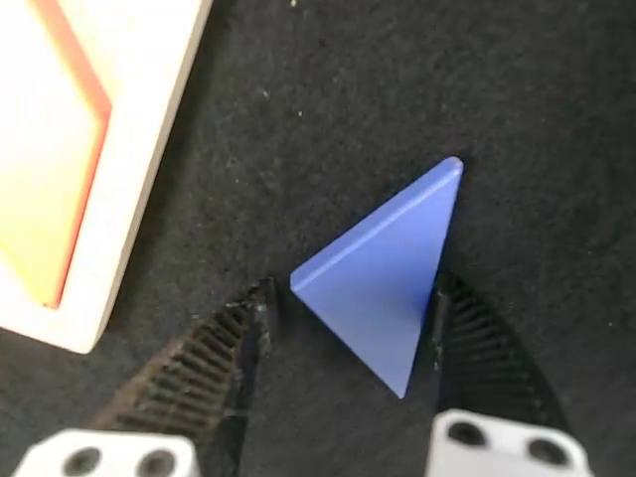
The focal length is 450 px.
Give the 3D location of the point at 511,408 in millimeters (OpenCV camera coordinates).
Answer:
(36, 32, 83)

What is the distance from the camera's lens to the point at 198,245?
0.113 metres

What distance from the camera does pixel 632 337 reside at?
12.6cm

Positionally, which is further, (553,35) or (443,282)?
(443,282)

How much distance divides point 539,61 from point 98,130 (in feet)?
0.310

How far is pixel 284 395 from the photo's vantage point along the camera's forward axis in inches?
5.27

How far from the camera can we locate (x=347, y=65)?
9.6 centimetres

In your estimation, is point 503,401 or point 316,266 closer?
point 503,401

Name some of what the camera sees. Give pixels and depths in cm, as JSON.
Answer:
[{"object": "square wooden tray", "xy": [134, 160], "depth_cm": 10.0}, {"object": "black tabletop", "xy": [397, 80], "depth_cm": 9.7}]

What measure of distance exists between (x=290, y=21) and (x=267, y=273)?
5.9 centimetres

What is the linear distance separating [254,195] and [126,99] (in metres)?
0.034

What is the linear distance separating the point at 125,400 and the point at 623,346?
0.129 m

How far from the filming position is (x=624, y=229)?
0.112 metres

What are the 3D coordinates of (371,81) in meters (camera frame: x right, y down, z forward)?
(0.013, -0.032, 0.097)

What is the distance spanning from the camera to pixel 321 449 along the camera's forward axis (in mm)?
143

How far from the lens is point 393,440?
0.142 metres

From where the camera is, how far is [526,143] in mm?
103

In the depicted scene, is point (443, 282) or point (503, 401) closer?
point (503, 401)
